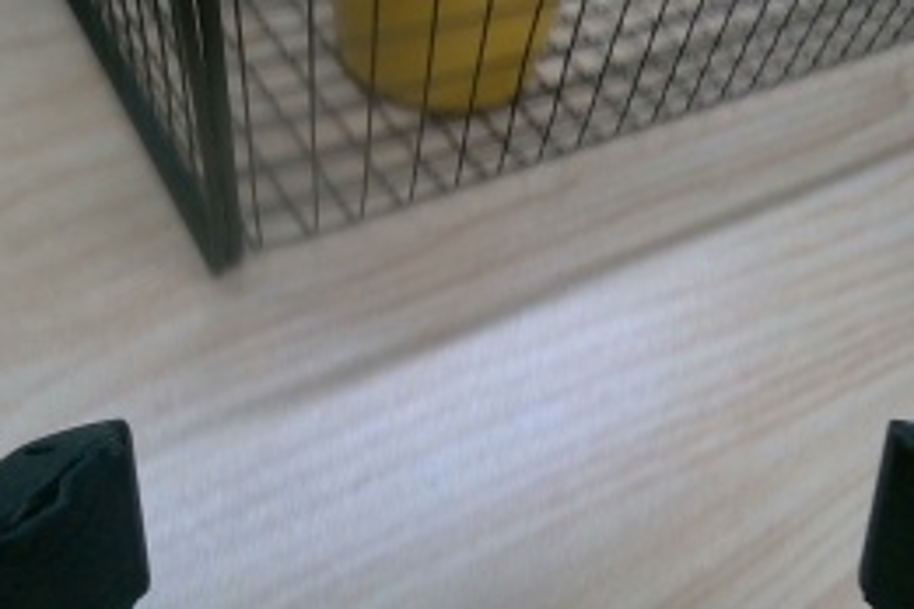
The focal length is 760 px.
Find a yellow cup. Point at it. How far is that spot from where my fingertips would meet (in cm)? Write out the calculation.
Where the fingertips would meet: pixel (492, 453), depth ≈ 11.4 cm
Yellow cup: pixel (446, 43), depth ≈ 19.1 cm
Forward = object depth − fingertip depth = 19.1 − 11.4 = 7.7 cm
Right of the fingertips ≈ -0.5 cm
Down from the fingertips ≈ -9.8 cm
Straight-line distance = √(forward² + right² + down²) = √(7.7² + (-0.5)² + (-9.8)²) = 12.5 cm
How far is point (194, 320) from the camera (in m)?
0.168
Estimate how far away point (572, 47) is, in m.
0.233
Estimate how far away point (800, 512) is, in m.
0.160
